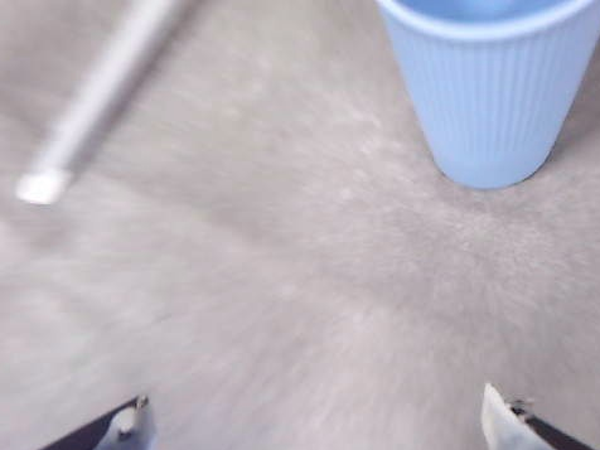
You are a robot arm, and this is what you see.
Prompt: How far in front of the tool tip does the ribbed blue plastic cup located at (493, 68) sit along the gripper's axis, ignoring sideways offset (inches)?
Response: The ribbed blue plastic cup located at (493, 68): 3.3 inches.

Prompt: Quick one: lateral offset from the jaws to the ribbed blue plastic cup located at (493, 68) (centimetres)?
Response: My estimate is 5.5 centimetres right.

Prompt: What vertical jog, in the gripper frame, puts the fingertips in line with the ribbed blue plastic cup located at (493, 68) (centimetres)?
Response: The up/down move of the end effector in its own frame that lines it up with the ribbed blue plastic cup located at (493, 68) is 7.6 centimetres up.

